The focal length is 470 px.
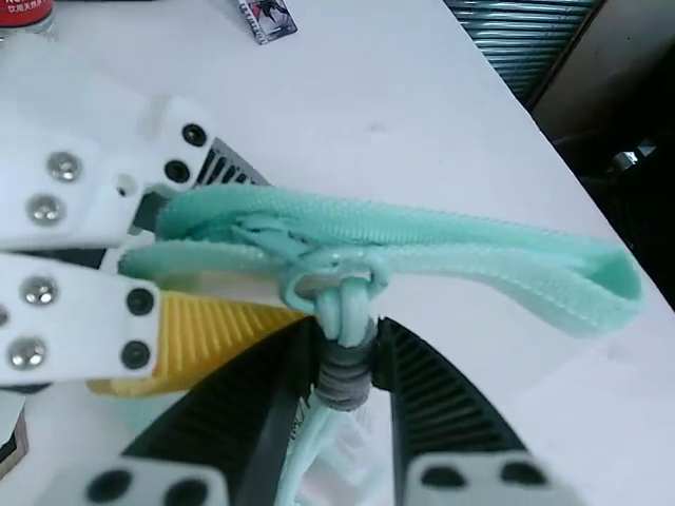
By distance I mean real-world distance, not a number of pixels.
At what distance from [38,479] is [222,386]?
200mm

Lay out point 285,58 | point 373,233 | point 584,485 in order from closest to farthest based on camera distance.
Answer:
point 373,233
point 584,485
point 285,58

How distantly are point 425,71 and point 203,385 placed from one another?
446 millimetres

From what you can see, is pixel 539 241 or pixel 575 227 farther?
pixel 575 227

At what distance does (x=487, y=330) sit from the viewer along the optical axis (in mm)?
365

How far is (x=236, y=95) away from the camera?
1.253 ft

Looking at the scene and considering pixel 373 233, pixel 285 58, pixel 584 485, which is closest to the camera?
pixel 373 233

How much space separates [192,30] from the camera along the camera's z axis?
396 mm

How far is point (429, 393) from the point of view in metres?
0.099

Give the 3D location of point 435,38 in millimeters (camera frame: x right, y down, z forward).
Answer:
(93, -229, 509)

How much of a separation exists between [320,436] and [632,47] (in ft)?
4.089

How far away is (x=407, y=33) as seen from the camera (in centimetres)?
49.7

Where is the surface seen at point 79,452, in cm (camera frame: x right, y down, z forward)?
(-13.7, 10.2, 24.4)

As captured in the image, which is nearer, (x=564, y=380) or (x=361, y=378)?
(x=361, y=378)

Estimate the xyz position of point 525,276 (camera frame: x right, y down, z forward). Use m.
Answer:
(0.044, 0.006, 0.117)

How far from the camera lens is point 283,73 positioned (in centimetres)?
41.0

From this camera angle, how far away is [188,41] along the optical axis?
0.389m

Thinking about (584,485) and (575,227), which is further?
(575,227)

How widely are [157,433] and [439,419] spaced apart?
52 millimetres

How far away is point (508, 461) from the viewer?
0.077 metres

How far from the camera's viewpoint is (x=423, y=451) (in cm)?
8.2

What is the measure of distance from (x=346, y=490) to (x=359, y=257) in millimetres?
217

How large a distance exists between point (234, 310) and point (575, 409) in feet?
1.091
